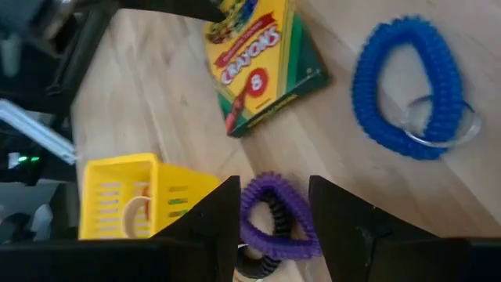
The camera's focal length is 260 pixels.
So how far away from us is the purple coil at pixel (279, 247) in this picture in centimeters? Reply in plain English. Close to 12.8 cm.
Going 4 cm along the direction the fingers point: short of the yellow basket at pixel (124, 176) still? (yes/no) yes
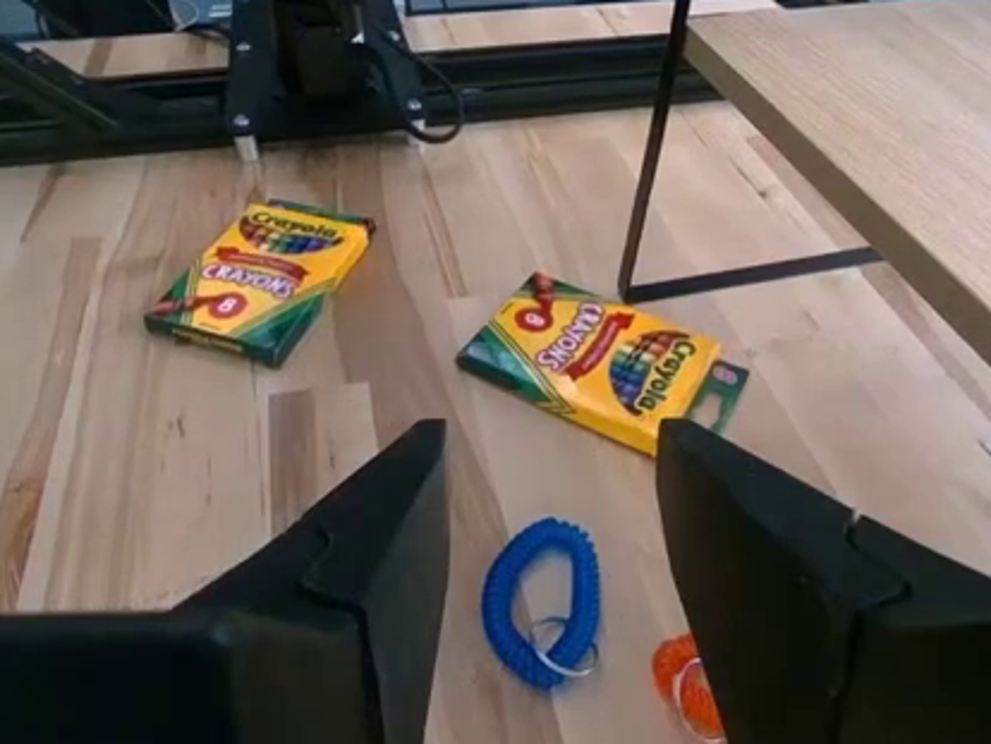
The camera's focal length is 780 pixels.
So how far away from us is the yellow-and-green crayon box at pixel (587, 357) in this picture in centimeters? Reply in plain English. Close to 34.9 cm.
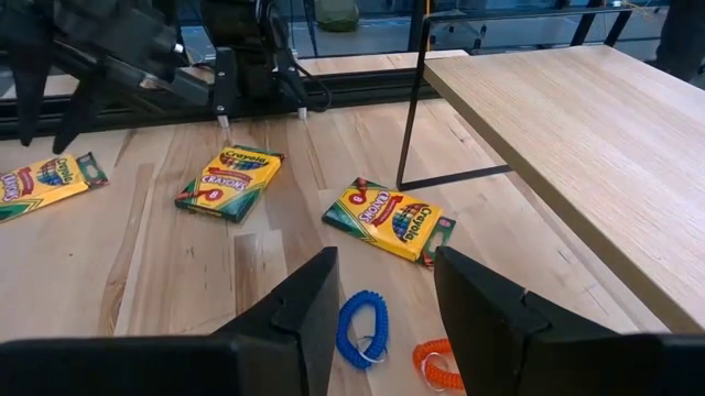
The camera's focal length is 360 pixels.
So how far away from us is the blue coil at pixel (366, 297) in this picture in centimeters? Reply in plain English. Close to 28.7 cm.
